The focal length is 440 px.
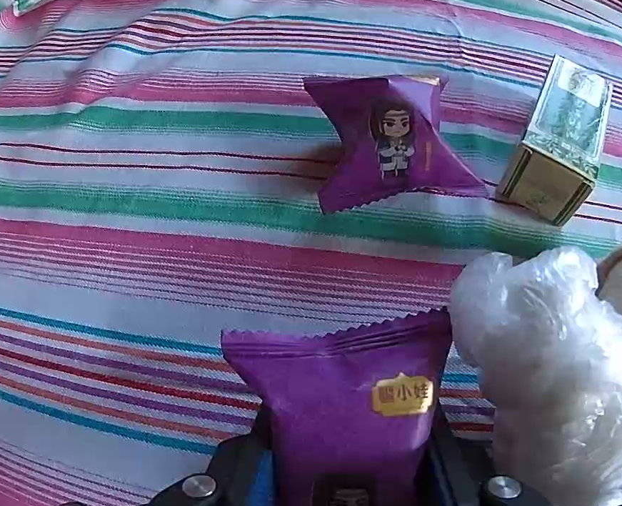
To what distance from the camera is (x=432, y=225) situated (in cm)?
15.0

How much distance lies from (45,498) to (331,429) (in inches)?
3.91

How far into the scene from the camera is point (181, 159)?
0.551 feet

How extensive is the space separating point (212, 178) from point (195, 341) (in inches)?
2.50

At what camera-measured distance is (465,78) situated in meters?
0.190

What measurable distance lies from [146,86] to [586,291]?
0.198 meters

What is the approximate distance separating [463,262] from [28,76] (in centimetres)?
25.5

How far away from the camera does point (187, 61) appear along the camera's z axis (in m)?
0.200

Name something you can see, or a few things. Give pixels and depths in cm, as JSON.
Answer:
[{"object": "striped cloth", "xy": [74, 230], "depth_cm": 15.3}, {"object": "green box", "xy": [560, 144], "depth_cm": 13.3}, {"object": "purple packet", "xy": [345, 409], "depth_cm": 9.2}]

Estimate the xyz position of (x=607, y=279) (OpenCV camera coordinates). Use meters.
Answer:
(0.091, 0.007, 0.113)

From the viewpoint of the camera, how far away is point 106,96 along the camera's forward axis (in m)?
0.189

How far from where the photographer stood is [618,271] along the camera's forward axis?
0.109 meters

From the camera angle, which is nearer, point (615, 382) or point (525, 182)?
point (615, 382)

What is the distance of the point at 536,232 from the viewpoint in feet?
0.486

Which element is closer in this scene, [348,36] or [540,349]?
[540,349]

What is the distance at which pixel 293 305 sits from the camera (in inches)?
5.39

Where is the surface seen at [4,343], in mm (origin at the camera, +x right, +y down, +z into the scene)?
(-114, 30, 130)

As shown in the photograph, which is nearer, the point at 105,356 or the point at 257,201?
the point at 105,356
